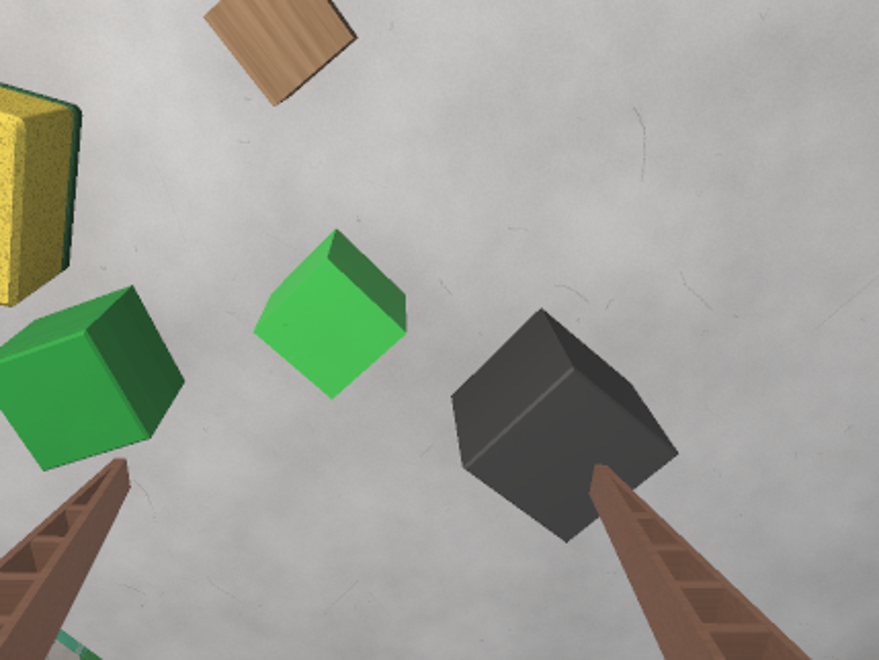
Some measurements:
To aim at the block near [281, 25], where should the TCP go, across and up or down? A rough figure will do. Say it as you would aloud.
two centimetres to the left; nine centimetres up
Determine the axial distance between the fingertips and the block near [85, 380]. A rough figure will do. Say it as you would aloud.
seven centimetres
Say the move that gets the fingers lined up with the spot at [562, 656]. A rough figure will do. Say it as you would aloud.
ten centimetres to the right; nineteen centimetres down
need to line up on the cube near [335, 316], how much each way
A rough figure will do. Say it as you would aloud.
one centimetre to the left; one centimetre up
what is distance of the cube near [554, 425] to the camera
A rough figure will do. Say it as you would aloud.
twenty-one centimetres
